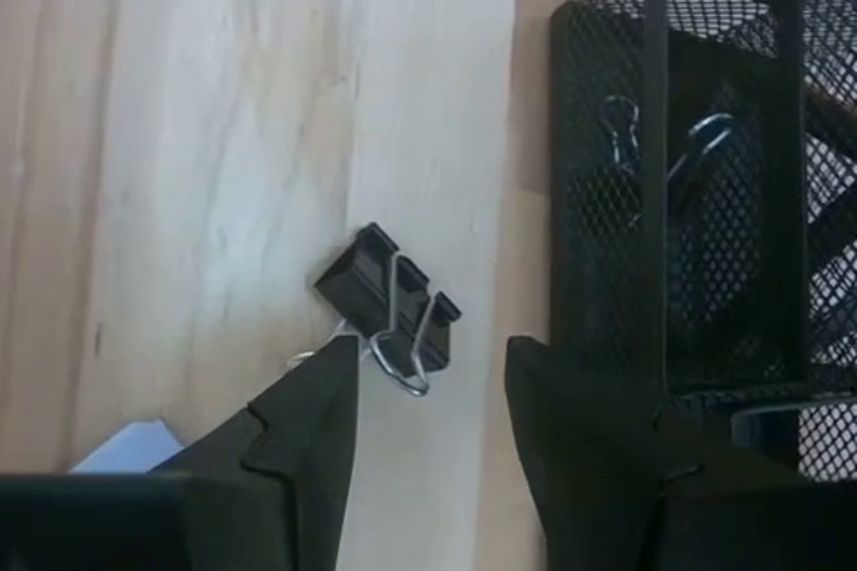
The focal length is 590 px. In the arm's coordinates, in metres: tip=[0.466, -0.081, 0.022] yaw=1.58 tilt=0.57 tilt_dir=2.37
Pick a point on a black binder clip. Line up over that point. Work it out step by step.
Black binder clip: at (374, 286)
Spot straight below the gripper: (381, 341)
Error right in the picture ≈ -0.003 m
Error up in the picture ≈ 0.012 m
Picture right, in the arm's axes = (cos(yaw), sin(yaw)) = (cos(1.58), sin(1.58)) = (-0.009, 1.000)
Picture up, in the arm's axes = (-sin(yaw), cos(yaw)) = (-1.000, -0.009)
Move = error right · picture right + error up · picture up = -0.003 · (-0.009, 1.000) + 0.012 · (-1.000, -0.009) = (-0.012, -0.003) m
Goal = tip + move = (0.466, -0.081) + (-0.012, -0.003) = (0.454, -0.084) m
Length of the move = √((-0.012)² + (-0.003)²) = 0.012 m
Lined up before the move (within 0.02 m)? 0.012 < 0.02, so yes
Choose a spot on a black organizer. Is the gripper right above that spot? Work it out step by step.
Black organizer: at (755, 245)
Spot straight below the gripper: (381, 341)
Error right in the picture ≈ 0.105 m
Error up in the picture ≈ 0.023 m
Picture right, in the arm's axes = (cos(yaw), sin(yaw)) = (cos(1.58), sin(1.58)) = (-0.009, 1.000)
Picture up, in the arm's axes = (-sin(yaw), cos(yaw)) = (-1.000, -0.009)
Move = error right · picture right + error up · picture up = 0.105 · (-0.009, 1.000) + 0.023 · (-1.000, -0.009) = (-0.024, 0.105) m
Goal = tip + move = (0.466, -0.081) + (-0.024, 0.105) = (0.442, 0.024) m
Length of the move = √((-0.024)² + 0.105²) = 0.108 m
Lined up (within 0.02 m)? 0.108 ≥ 0.02, so no
